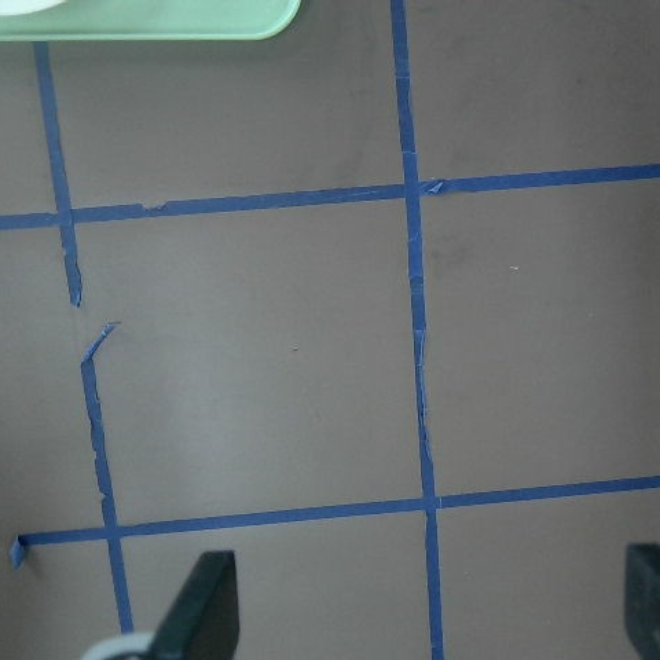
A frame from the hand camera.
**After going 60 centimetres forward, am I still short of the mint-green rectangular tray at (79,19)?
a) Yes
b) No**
b) No

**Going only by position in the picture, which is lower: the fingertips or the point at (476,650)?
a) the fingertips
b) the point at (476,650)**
b) the point at (476,650)

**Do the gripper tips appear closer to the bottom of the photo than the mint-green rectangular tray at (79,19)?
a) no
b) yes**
b) yes

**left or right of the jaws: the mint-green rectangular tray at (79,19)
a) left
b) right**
a) left

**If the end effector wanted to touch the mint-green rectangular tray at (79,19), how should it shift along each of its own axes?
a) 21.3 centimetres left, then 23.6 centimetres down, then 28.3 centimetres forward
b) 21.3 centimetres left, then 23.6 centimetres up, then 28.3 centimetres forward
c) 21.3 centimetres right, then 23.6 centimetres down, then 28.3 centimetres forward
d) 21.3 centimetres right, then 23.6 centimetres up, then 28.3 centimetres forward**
b) 21.3 centimetres left, then 23.6 centimetres up, then 28.3 centimetres forward

